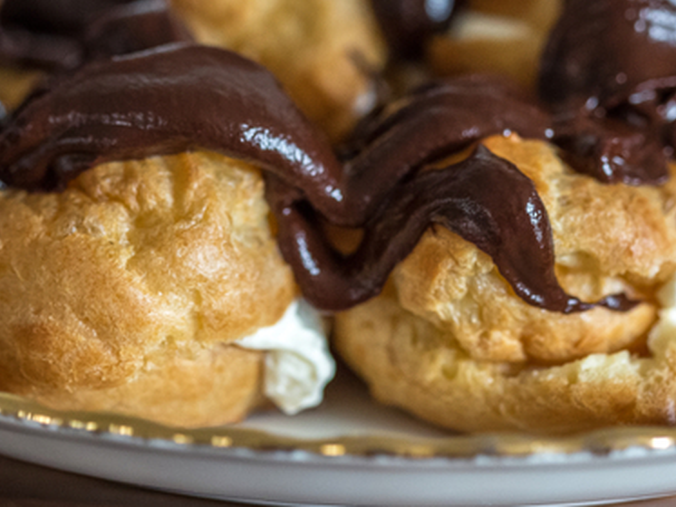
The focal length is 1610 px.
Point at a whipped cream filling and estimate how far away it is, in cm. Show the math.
Location: (294, 359)
Edge pixels: (292, 303), (299, 411)
Apparent span = √((299 - 292)² + (411 - 303)²) = 108 px
Physical span ≈ 1.4 cm
Distance = focal length × physical span / apparent span = 1610 × 1.4 / 108 = 20.9 cm
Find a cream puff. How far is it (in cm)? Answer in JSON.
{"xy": [546, 268], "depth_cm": 19.4}
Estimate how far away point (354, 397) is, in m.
0.214
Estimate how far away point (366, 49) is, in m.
0.245
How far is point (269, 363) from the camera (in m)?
0.207
